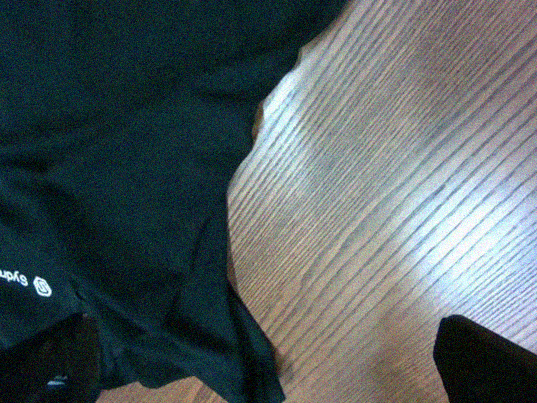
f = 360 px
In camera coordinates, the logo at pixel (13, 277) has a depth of 0.36 metres.
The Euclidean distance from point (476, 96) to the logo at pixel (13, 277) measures 0.44 metres.
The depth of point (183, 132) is 0.27 metres.
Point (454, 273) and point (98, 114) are 0.30 metres apart.
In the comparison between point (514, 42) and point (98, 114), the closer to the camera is point (514, 42).
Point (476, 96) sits 0.23 metres from the camera.
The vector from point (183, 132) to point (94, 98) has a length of 0.07 metres.
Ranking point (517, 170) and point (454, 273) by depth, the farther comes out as point (454, 273).
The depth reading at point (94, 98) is 0.28 metres.
